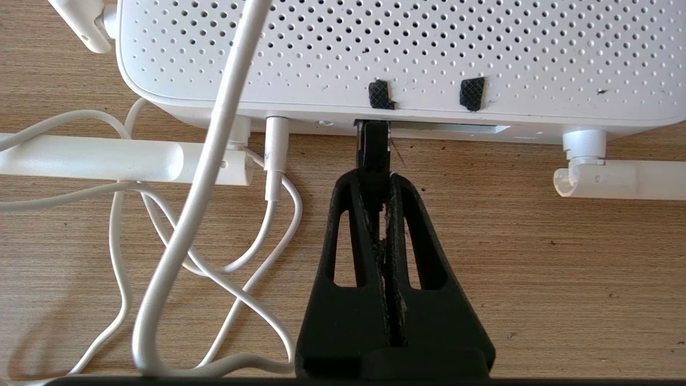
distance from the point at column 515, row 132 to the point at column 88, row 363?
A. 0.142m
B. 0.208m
B. 0.208m
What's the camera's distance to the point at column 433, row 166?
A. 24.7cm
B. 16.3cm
B. 16.3cm
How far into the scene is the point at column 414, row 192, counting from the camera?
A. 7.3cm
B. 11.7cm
B. 11.7cm
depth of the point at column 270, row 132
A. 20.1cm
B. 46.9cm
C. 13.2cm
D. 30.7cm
C. 13.2cm
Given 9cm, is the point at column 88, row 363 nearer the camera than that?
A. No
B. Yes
A. No
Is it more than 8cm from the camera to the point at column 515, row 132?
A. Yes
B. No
A. Yes
